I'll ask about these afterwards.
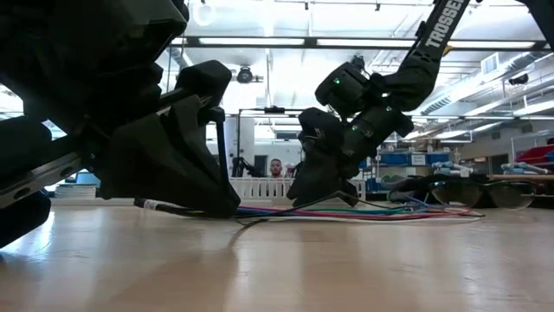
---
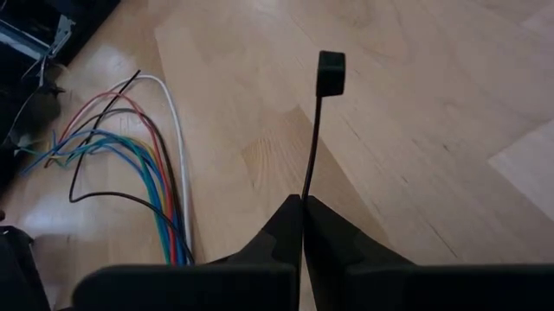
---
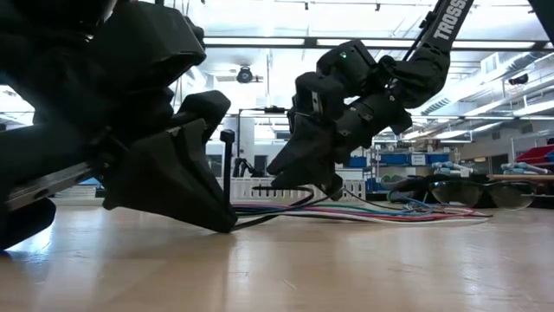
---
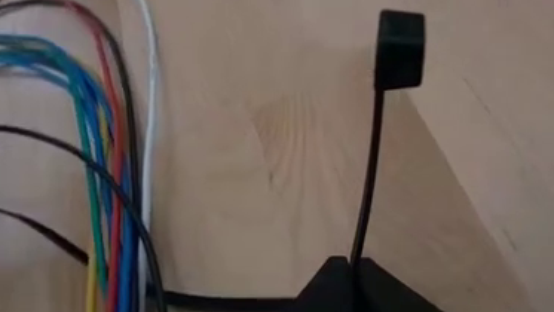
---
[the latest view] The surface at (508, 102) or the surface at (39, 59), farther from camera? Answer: the surface at (39, 59)
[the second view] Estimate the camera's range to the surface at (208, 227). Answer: 5.6in
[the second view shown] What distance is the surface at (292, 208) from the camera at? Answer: 3.6in
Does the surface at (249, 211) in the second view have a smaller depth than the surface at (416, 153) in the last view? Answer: no
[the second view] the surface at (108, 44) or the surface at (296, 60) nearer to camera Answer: the surface at (296, 60)
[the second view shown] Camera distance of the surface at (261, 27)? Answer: 6.6in
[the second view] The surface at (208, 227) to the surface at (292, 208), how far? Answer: 2.7in
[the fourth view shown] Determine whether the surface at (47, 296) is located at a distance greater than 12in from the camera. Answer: no
